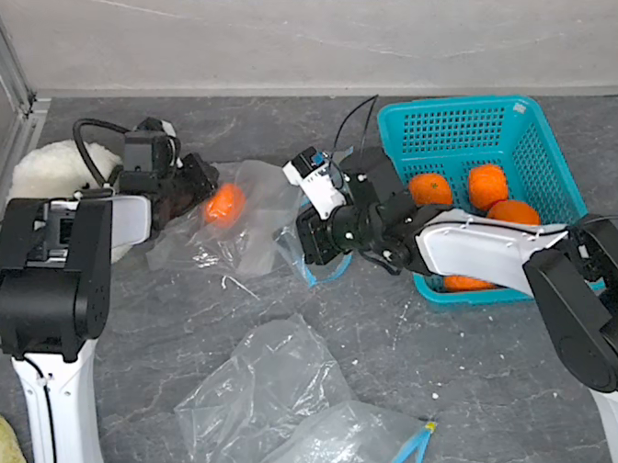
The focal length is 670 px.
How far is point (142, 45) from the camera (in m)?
1.182
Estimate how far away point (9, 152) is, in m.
1.216
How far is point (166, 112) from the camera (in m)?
1.204
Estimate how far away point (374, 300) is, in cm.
96.9
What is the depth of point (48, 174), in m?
0.857
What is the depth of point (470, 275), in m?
0.696
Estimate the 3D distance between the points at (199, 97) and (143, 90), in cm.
12.3
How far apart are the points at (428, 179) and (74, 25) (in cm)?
65.6
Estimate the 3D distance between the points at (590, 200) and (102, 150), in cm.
75.9
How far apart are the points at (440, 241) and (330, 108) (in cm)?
53.9
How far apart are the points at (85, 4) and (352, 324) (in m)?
0.676
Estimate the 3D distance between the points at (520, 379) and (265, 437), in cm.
34.5
